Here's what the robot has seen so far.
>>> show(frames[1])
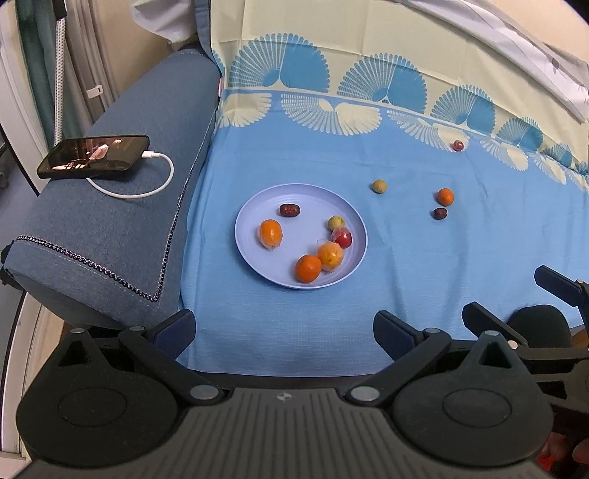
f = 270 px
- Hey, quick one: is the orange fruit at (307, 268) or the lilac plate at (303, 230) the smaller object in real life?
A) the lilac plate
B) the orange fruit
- B
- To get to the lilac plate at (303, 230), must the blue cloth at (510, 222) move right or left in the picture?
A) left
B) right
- A
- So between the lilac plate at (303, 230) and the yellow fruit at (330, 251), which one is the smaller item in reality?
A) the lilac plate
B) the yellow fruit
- B
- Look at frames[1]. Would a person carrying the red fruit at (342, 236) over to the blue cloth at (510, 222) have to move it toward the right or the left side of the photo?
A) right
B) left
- A
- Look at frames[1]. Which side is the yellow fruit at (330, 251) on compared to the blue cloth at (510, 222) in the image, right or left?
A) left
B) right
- A
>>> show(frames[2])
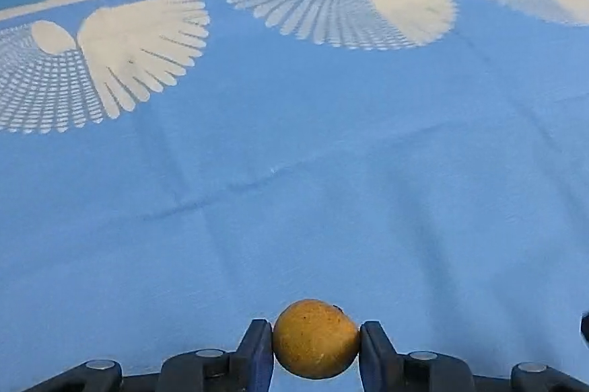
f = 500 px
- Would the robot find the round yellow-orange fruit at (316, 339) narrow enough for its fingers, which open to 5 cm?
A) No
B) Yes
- B
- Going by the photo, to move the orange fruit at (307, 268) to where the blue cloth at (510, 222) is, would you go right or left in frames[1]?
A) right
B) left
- A
